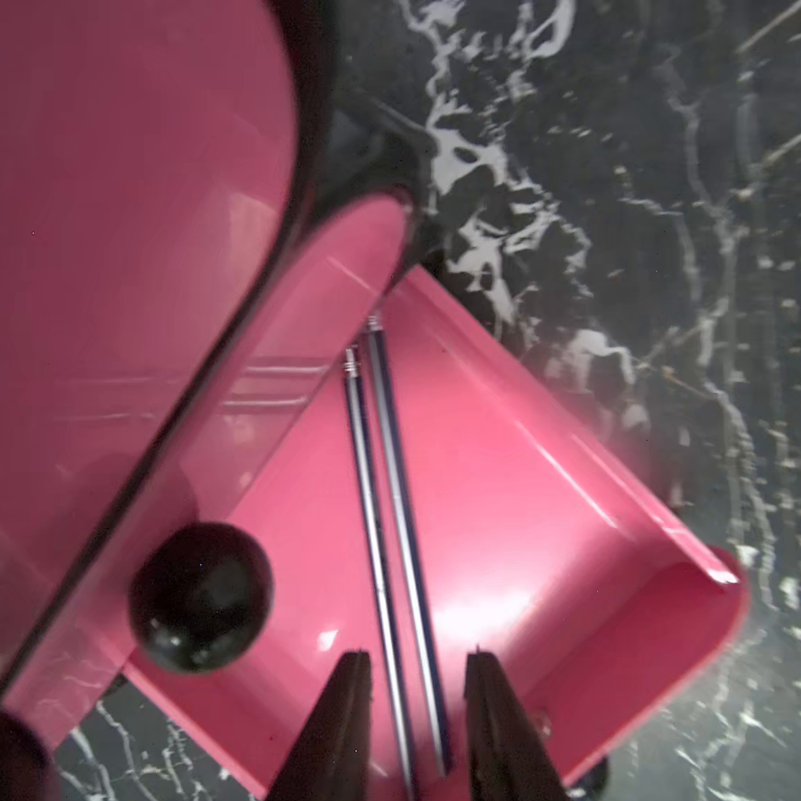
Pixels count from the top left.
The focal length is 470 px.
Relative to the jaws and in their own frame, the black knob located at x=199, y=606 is 1.9 inches to the left, 0.3 inches up and 0.4 inches forward.
